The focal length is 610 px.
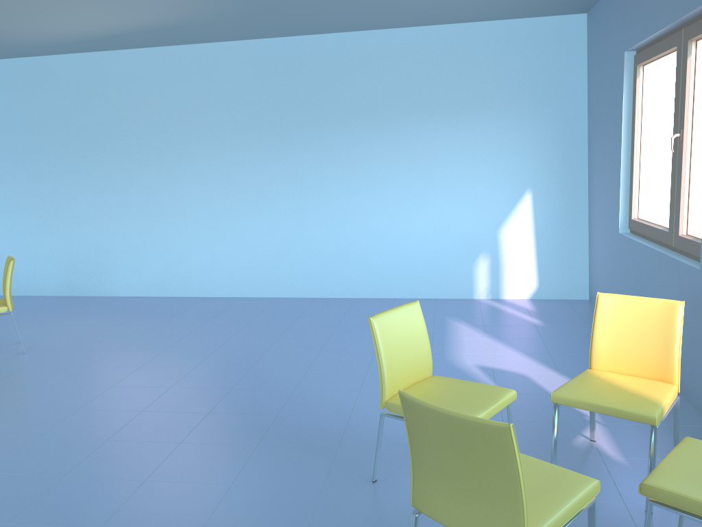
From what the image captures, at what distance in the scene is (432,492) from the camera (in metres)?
1.66

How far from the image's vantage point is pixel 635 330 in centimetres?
255

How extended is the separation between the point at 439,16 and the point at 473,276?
90.6 inches

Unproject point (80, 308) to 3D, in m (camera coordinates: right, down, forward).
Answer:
(-2.65, 0.44, 5.96)

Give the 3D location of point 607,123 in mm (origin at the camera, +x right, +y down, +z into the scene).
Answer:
(1987, -1088, 4718)

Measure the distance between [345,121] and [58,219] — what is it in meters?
3.25

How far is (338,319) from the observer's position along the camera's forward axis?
5.13 meters

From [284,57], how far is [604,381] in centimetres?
444

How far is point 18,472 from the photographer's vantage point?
2.73 meters

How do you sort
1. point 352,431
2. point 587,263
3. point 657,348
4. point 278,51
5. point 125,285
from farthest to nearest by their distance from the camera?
point 125,285, point 278,51, point 587,263, point 352,431, point 657,348

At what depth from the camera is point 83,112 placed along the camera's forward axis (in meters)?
6.17

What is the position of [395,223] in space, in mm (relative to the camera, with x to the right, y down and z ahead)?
(420, -375, 5691)

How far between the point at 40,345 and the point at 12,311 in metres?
1.50

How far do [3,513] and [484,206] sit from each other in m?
4.35

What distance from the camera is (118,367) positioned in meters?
4.13

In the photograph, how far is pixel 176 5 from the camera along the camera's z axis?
4495mm

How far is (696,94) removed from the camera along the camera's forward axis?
10.7 ft

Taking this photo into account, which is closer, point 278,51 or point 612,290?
point 612,290

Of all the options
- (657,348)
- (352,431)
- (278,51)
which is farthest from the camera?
(278,51)

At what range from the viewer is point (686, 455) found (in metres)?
1.87

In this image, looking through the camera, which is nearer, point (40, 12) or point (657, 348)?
point (657, 348)

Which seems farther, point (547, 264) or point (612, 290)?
point (547, 264)

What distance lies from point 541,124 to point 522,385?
2842mm
